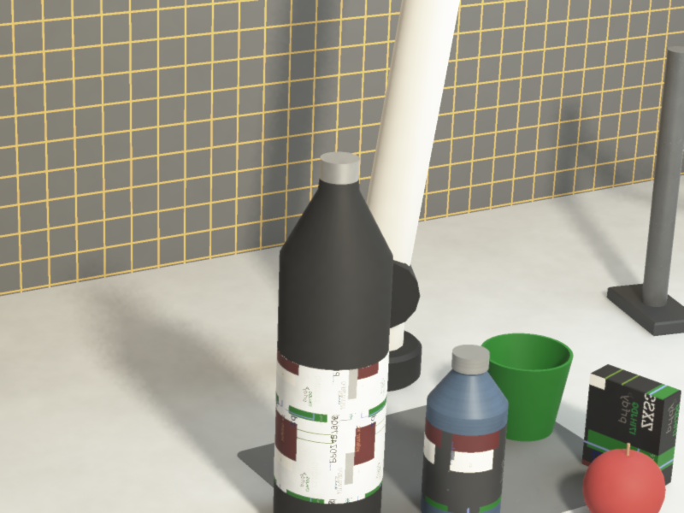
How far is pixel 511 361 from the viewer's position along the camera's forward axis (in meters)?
1.65

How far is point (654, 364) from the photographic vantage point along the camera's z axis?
178.0 cm

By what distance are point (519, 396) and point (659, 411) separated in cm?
13.8

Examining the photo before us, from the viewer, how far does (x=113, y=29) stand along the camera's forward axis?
1.85 metres

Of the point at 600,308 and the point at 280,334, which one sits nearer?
the point at 280,334

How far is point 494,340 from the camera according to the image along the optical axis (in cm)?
163.8

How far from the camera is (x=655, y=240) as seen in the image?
1856 mm

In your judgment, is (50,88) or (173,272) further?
(173,272)

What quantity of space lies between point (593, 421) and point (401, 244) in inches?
9.84

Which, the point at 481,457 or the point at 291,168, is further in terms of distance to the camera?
the point at 291,168

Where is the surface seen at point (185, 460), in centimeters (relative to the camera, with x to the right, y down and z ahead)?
(-13.6, 17.7, 155.7)

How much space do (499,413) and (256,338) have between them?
16.88 inches

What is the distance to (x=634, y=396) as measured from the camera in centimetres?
151.7

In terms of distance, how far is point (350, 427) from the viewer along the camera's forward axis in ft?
4.56

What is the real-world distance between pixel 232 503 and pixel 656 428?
0.36m

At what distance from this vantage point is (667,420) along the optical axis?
4.958ft

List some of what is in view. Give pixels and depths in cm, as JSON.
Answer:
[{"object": "cup", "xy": [529, 386], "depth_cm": 158.2}]

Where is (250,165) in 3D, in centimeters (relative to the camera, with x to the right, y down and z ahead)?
(-10.1, -10.1, 199.1)
